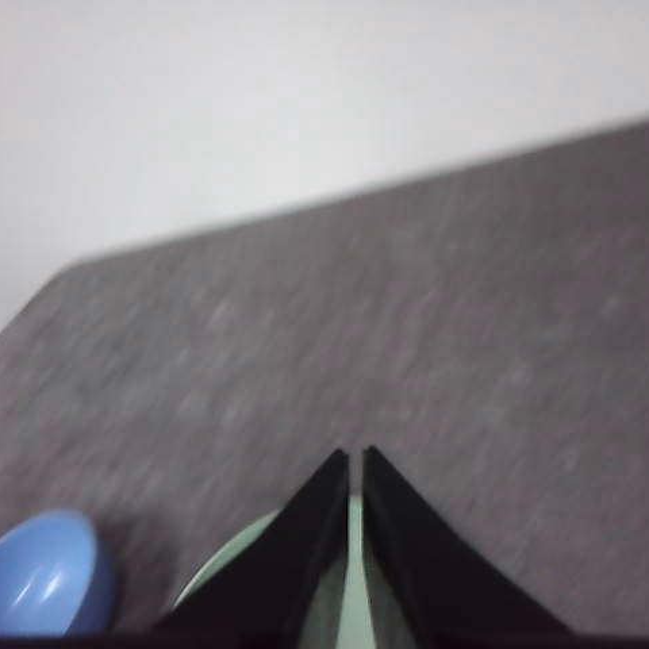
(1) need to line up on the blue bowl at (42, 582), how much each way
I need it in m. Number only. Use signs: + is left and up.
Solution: 0.236, -0.280
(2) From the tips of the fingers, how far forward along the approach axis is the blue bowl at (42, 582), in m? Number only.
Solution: 0.258
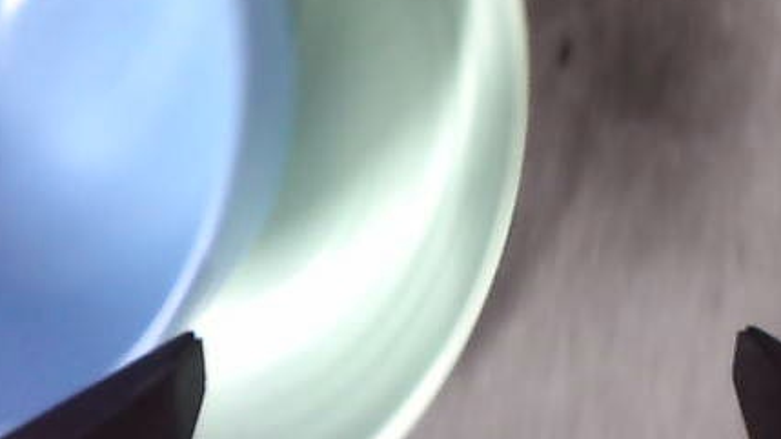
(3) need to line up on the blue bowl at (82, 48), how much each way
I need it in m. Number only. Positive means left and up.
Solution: 0.095, 0.024
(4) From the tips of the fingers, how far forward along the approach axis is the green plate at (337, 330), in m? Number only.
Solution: 0.059
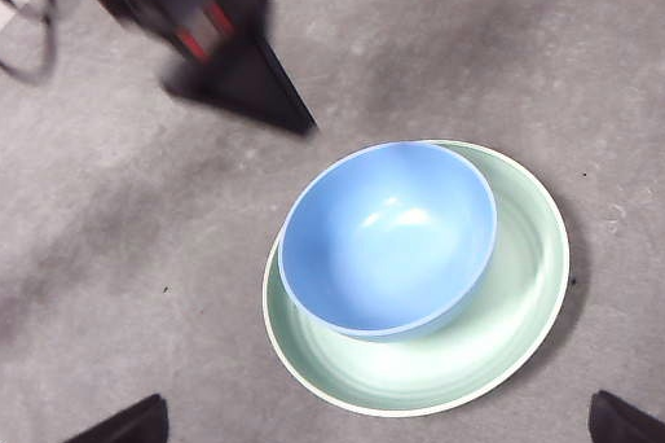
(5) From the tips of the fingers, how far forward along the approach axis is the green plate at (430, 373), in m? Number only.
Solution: 0.206
